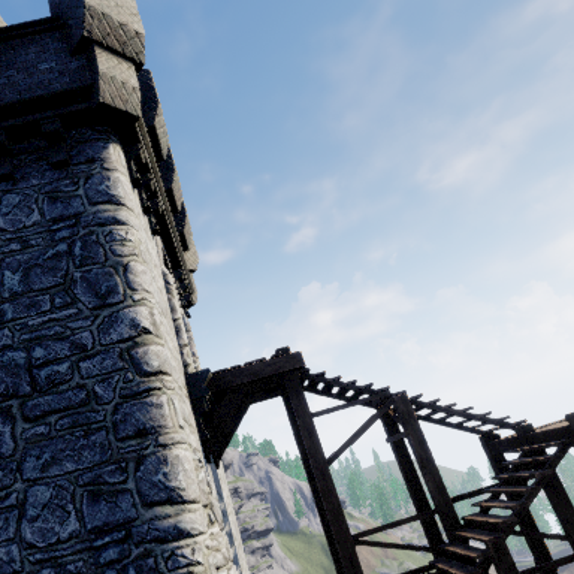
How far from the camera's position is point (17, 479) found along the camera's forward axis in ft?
20.5

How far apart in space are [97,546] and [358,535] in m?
6.14

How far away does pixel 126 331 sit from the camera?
7.18 m

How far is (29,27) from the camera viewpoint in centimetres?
904

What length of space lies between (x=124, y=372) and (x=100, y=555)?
239cm

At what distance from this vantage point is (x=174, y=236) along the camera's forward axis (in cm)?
1377

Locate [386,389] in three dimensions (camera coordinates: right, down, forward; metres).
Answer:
(2.27, 2.41, 11.61)

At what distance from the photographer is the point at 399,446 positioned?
12.6 metres

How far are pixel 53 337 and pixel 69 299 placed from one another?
0.64 metres

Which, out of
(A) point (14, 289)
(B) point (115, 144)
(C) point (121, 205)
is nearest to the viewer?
(A) point (14, 289)

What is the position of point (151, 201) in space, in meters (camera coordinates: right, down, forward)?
(-3.34, -2.09, 11.34)

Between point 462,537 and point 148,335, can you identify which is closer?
point 148,335

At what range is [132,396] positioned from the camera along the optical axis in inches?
268

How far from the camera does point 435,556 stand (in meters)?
11.7

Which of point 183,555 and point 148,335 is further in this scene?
point 148,335

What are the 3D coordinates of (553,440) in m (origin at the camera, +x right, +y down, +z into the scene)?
(5.35, 3.12, 10.41)

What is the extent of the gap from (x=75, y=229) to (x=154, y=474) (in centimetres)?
422

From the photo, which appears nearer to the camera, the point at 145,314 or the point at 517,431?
the point at 145,314

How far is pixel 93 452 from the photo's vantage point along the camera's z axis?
6464 millimetres

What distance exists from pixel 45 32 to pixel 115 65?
1.64 m

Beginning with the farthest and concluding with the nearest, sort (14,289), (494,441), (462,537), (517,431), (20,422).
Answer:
(494,441) > (517,431) > (462,537) > (14,289) > (20,422)

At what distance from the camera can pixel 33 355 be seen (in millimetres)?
6932

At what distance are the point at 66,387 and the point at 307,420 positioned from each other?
19.5 feet
